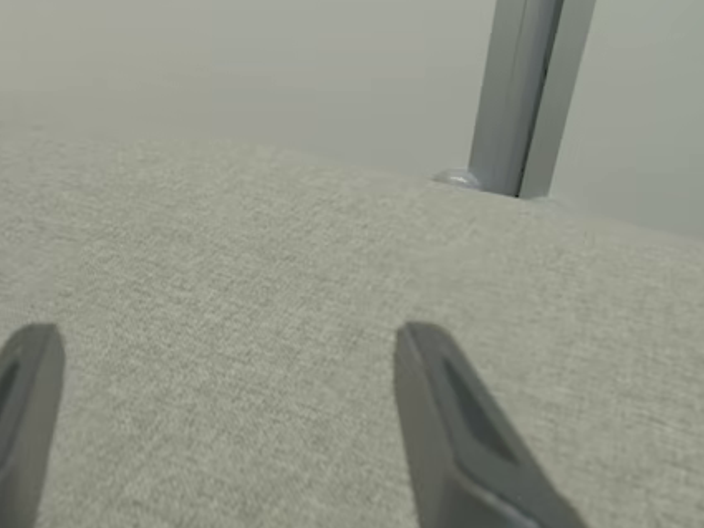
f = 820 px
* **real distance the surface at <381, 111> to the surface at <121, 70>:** 9.3 in
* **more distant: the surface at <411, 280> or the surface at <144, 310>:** The surface at <411, 280>
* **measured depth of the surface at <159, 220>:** 9.0 in
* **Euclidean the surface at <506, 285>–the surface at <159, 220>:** 3.7 in
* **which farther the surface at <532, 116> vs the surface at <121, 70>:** The surface at <121, 70>
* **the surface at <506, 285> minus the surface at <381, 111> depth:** -16.3 in
